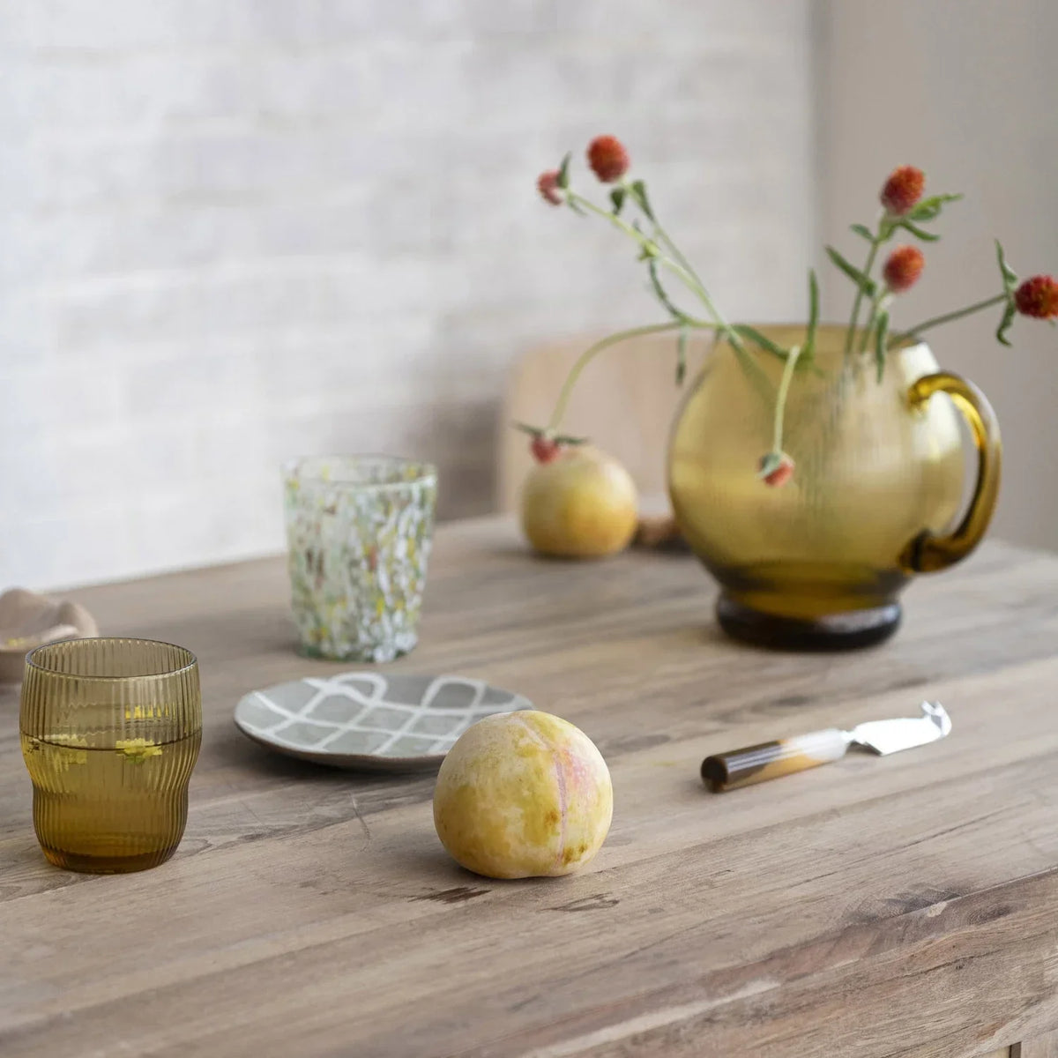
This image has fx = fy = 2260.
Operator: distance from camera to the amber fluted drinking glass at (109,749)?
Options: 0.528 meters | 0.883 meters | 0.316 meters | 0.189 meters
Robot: 0.883 meters
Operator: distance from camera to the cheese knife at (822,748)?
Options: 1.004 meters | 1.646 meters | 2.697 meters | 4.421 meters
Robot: 1.004 meters
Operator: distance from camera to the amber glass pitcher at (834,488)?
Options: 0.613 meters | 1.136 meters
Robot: 1.136 meters
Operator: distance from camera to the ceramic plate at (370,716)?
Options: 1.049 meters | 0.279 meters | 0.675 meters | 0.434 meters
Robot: 1.049 meters
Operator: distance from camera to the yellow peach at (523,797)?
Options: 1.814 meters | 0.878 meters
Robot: 0.878 meters
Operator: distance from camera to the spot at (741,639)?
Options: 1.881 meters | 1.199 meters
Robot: 1.199 meters
